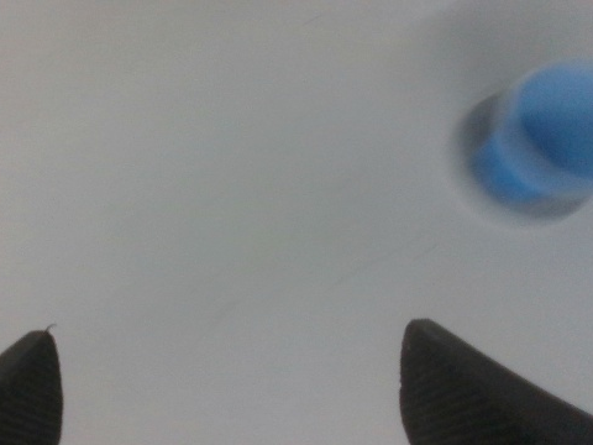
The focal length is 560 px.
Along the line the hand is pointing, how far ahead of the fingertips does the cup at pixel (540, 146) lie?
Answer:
Approx. 9.0 inches.
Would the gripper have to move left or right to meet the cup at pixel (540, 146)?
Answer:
Right.
